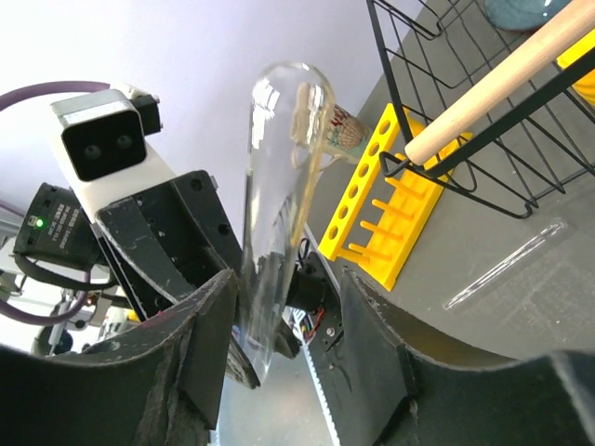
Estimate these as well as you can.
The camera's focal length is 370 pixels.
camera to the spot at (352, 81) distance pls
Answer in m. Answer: 0.756 m
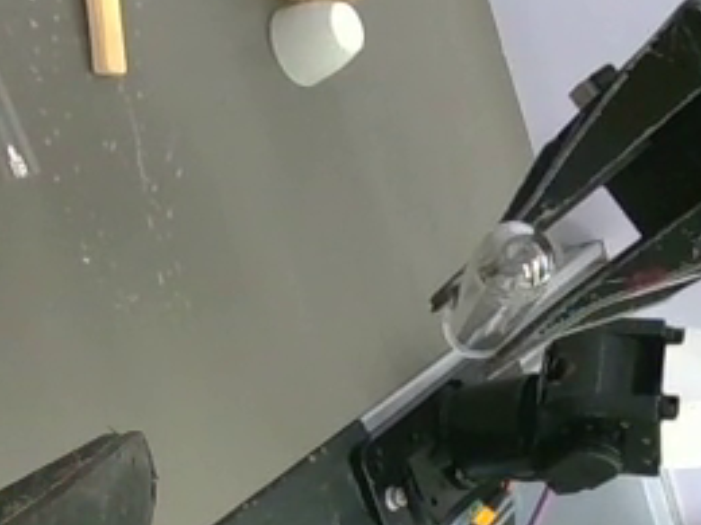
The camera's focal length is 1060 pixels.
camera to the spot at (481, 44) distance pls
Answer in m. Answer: 0.798 m
